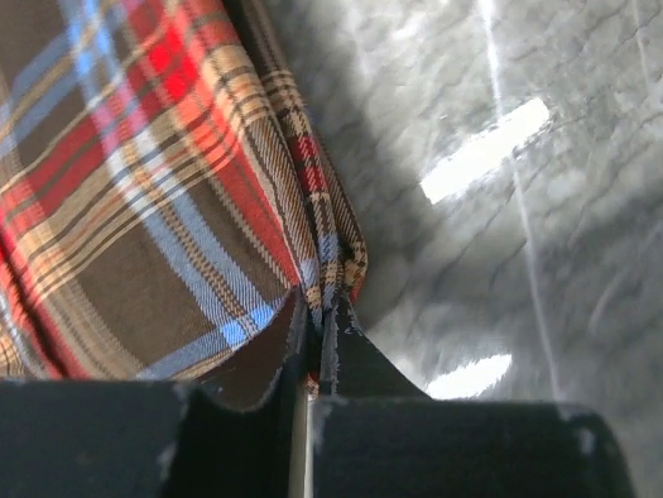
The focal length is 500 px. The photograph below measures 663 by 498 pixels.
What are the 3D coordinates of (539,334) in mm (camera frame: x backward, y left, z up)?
(-140, -60, -24)

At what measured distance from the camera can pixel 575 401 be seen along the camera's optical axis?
0.138m

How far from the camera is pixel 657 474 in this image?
0.426ft

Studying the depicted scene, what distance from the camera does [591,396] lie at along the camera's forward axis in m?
0.135

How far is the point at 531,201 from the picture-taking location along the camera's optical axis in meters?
0.133

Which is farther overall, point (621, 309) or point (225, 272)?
point (225, 272)

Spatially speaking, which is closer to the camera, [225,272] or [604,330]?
[604,330]

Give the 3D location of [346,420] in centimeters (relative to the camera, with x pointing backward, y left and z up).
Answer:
(-3.2, -0.1, -1.1)

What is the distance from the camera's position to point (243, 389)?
76 mm

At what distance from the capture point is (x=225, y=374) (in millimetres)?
83

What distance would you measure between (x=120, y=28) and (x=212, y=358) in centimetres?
12.2

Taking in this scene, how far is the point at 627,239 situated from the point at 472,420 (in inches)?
4.40

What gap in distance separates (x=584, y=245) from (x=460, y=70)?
5.9cm

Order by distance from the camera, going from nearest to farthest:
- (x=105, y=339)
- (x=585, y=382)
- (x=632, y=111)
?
(x=632, y=111) → (x=585, y=382) → (x=105, y=339)

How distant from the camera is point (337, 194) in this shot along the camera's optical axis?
0.150 meters

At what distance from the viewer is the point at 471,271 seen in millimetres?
148

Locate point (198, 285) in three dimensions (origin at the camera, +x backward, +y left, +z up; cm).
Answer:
(-17.2, 4.6, -1.2)

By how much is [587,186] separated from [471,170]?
0.102 ft

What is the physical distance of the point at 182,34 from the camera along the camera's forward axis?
0.158 m

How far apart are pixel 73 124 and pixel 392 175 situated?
0.128 m

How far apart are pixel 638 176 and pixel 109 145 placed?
172 mm

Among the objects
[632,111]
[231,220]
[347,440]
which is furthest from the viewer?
[231,220]

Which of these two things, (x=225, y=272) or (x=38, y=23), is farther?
(x=38, y=23)
